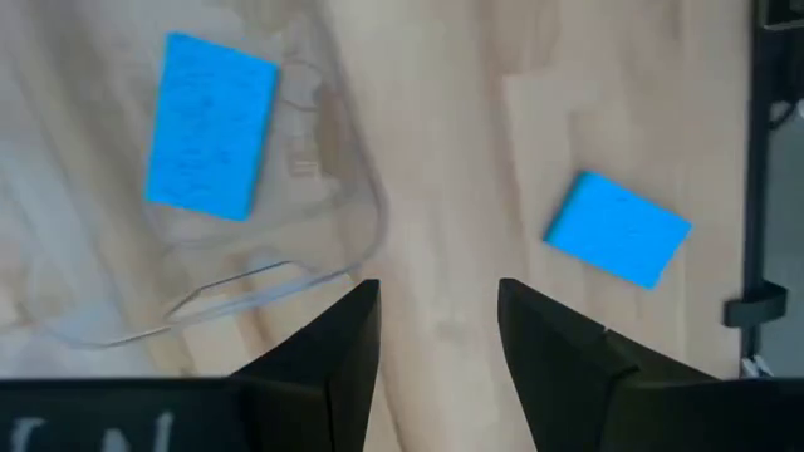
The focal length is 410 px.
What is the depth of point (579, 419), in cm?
6.7
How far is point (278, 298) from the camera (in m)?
0.305
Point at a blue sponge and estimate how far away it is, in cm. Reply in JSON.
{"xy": [612, 227], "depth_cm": 31.3}
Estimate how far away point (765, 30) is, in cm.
28.9
